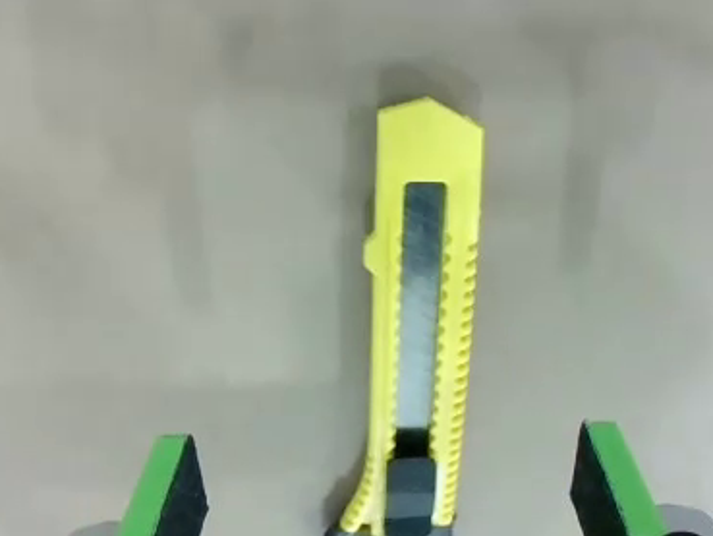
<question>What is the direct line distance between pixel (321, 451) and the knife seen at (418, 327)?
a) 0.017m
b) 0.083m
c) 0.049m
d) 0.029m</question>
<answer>c</answer>
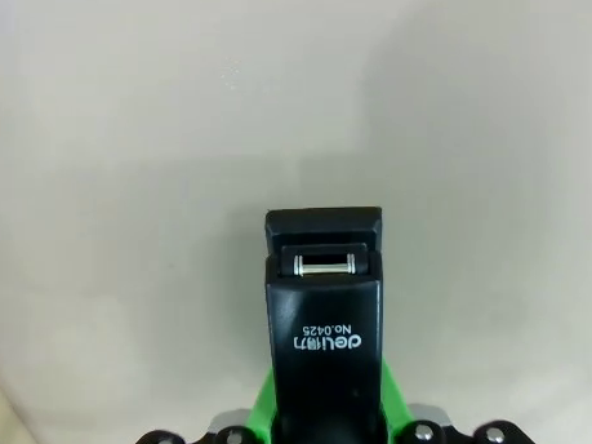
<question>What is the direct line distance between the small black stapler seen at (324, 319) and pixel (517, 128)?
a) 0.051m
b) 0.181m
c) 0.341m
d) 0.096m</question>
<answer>d</answer>
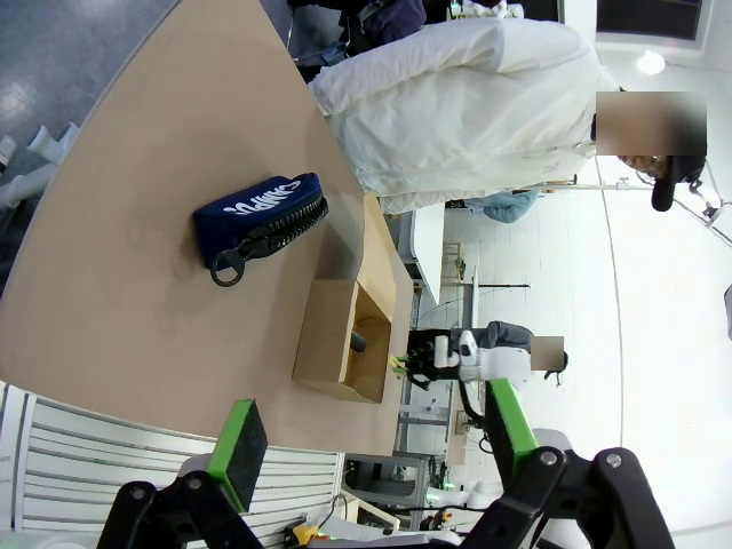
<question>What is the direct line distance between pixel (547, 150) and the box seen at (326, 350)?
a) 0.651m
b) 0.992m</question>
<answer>a</answer>
